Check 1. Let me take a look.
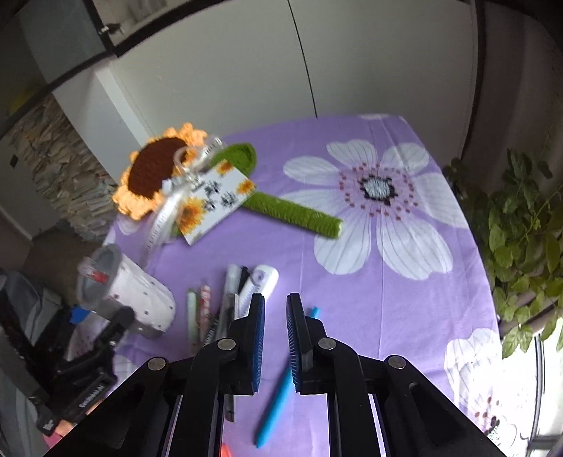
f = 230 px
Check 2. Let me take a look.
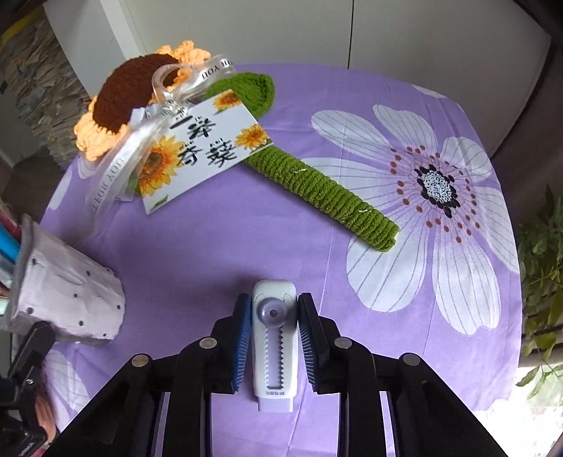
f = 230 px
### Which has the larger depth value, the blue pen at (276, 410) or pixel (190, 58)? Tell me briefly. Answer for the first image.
Probably pixel (190, 58).

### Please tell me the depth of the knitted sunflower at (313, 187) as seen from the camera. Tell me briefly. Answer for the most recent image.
Roughly 15.0 cm from the viewpoint.

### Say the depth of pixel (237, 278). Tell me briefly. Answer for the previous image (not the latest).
Approximately 21.7 cm.

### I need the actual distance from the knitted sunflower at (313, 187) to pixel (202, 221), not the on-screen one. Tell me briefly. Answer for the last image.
About 8.5 cm apart.

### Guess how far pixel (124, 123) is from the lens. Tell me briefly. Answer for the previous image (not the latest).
I'd estimate 52.3 cm.

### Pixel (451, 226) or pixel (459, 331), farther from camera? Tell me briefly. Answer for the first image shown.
Pixel (451, 226) is more distant.

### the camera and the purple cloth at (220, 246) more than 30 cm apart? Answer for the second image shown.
no

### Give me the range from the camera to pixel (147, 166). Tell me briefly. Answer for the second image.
Pixel (147, 166) sits about 16.2 cm away.

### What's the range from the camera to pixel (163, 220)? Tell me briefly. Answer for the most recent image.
It's 16.9 cm away.

